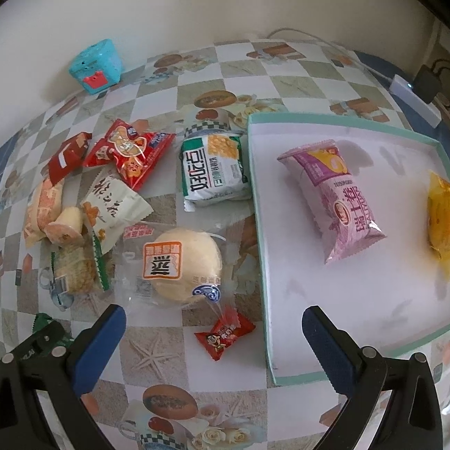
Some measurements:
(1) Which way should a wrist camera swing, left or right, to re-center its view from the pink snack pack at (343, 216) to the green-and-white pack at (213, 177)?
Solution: left
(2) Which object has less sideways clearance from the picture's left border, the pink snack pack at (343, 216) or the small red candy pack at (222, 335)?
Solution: the small red candy pack
